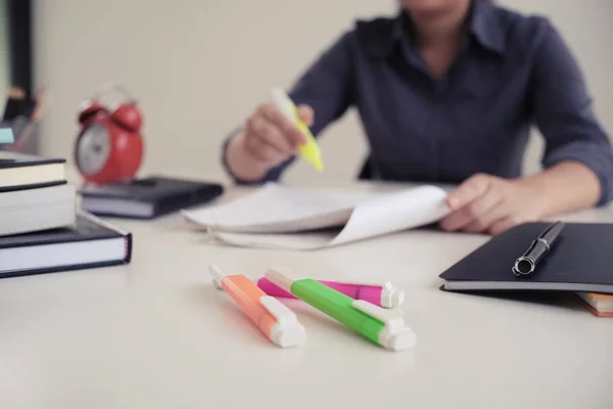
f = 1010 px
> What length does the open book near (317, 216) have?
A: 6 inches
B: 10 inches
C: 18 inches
B
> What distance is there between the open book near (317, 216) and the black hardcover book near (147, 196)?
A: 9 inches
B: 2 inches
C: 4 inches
A
